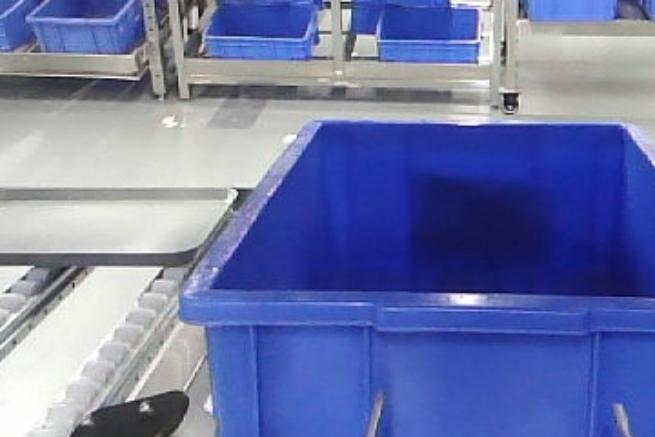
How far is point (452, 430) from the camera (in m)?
0.55
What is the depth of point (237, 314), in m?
0.51
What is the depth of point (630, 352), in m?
0.53
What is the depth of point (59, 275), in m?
1.02
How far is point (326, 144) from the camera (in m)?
0.95
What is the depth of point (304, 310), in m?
0.51
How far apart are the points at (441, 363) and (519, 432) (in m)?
0.07
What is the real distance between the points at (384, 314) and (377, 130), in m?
0.47
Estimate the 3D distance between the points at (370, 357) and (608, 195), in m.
0.49
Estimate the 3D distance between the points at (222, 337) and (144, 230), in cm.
63.2
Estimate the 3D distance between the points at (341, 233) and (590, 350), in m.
0.50
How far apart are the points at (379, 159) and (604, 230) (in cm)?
25.7
